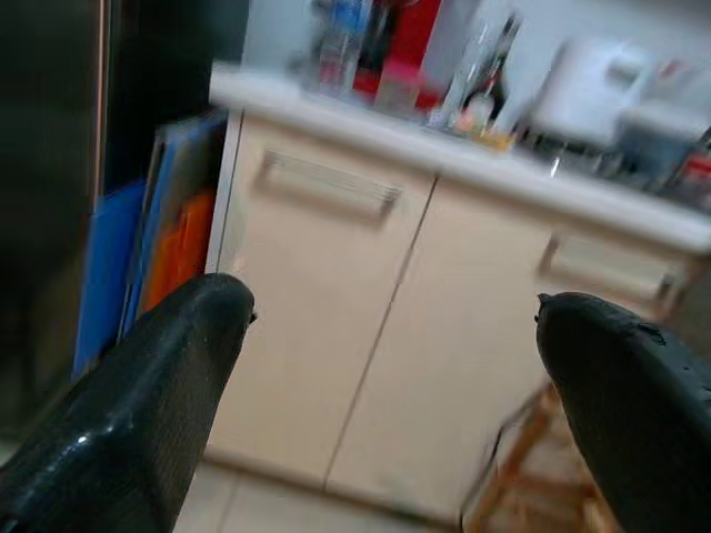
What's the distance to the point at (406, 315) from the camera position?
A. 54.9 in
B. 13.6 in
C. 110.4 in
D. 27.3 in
D.
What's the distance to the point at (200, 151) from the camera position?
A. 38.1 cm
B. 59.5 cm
B.
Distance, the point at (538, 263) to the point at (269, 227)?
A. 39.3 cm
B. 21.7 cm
A.
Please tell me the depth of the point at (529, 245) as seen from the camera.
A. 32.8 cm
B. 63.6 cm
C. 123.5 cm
B.
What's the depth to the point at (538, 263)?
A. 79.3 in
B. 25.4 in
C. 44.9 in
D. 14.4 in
B.
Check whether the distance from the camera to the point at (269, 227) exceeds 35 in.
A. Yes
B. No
B.
